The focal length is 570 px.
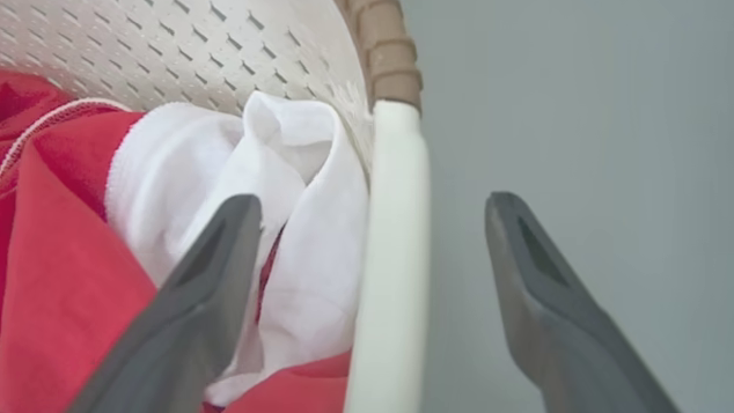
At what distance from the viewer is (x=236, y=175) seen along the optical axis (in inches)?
6.88

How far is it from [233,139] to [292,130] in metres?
0.026

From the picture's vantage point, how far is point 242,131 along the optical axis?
0.627 ft

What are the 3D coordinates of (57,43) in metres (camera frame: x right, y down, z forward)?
(-0.121, -0.064, 0.222)

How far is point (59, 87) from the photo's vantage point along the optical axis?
24.2 centimetres

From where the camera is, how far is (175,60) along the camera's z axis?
214 millimetres

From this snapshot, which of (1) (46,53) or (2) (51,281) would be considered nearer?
(2) (51,281)

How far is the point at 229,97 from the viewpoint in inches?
8.71

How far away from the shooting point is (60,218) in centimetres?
17.3

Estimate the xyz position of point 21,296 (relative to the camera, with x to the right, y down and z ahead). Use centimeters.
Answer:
(-9.9, 2.6, 16.5)

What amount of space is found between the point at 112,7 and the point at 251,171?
0.085 m

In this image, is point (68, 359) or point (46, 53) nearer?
point (68, 359)

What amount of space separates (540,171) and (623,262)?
0.051 metres

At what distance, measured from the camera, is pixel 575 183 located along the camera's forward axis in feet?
0.781

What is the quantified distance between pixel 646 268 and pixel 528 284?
6.76 inches

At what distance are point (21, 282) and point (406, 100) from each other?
0.132m

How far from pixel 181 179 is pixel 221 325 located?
10.5 cm

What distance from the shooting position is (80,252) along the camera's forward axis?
16.8cm

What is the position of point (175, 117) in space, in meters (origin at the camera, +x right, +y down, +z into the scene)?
(-0.064, -0.030, 0.192)

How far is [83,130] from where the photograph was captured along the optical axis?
0.199m
